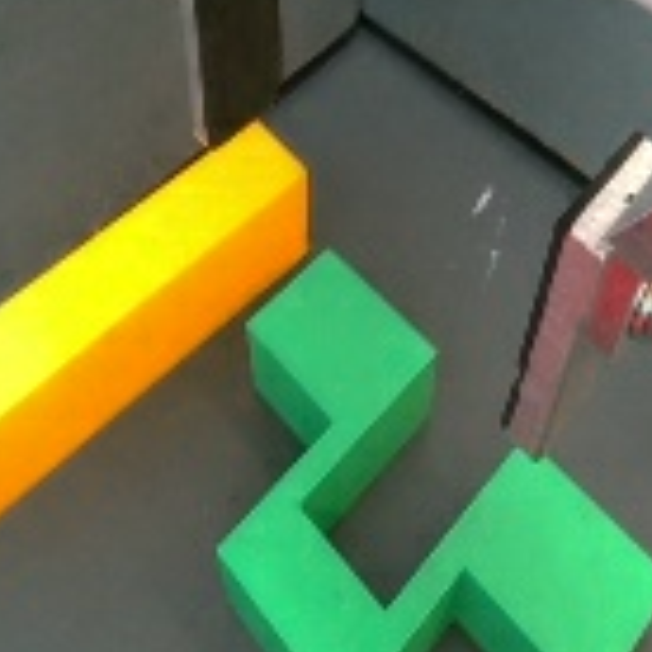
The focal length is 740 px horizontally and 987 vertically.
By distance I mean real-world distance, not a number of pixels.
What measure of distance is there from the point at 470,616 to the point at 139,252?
0.548 feet

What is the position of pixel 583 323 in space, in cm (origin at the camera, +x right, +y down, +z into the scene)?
(4.1, 0.0, 11.7)

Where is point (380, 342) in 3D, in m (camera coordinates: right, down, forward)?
(0.021, 0.005, 0.285)

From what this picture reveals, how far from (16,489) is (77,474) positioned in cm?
2.3

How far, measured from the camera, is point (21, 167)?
33.3 centimetres

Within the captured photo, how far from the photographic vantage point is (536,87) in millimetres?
380

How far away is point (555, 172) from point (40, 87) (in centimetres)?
24.8

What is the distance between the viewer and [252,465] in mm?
294

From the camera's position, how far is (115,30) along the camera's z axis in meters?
0.36

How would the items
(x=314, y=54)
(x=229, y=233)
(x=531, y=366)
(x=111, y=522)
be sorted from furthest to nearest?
(x=314, y=54) → (x=229, y=233) → (x=111, y=522) → (x=531, y=366)

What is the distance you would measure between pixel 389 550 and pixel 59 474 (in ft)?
0.44

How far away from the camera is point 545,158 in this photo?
380 mm

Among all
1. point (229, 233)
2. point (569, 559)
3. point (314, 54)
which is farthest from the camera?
point (314, 54)

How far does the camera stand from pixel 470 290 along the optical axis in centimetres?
33.7

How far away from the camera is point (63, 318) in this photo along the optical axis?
28.6 cm

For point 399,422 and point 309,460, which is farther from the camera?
point 399,422

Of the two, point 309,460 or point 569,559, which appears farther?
point 309,460

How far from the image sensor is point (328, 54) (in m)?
0.43

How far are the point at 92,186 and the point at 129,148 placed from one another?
2.3 cm

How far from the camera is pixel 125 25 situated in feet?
1.18

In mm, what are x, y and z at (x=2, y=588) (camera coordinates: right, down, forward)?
(-120, 73, 270)

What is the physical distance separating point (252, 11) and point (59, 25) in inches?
8.93
